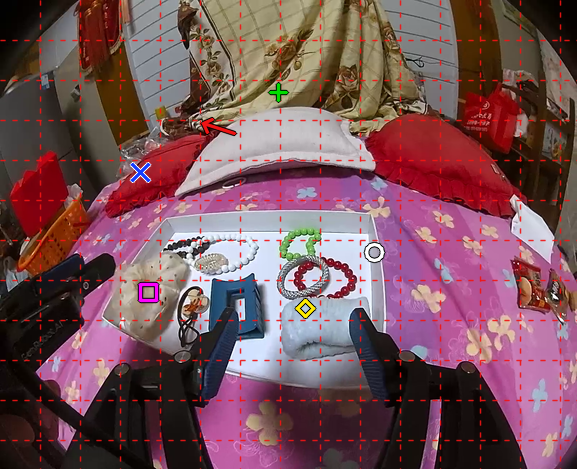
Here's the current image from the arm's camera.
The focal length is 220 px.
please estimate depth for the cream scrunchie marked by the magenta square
~23.4 cm

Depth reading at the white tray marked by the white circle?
~24.1 cm

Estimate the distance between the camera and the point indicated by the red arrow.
~76.2 cm

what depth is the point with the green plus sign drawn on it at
~70.4 cm

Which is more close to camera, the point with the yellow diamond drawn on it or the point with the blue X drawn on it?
the point with the yellow diamond drawn on it

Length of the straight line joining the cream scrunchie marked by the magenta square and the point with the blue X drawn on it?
~46.1 cm

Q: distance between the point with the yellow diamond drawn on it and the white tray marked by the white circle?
~11.4 cm

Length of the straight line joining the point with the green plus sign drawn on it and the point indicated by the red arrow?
~33.4 cm

